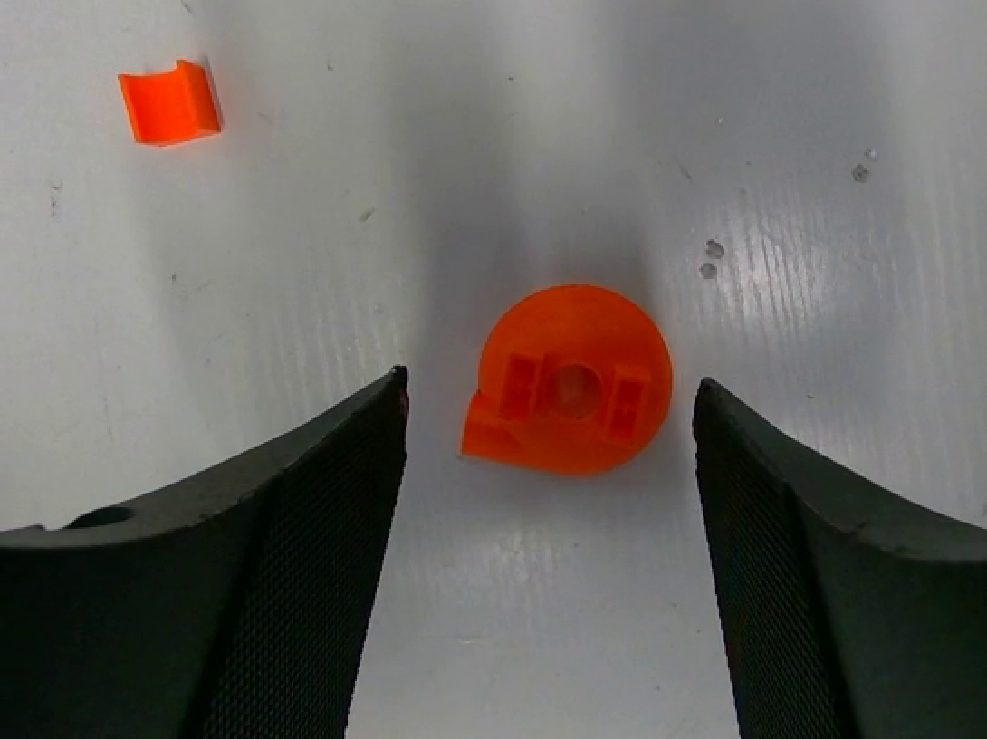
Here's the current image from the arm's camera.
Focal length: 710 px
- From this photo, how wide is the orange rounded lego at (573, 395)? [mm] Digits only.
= 46
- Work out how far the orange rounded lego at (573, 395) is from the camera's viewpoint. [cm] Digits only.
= 16.5
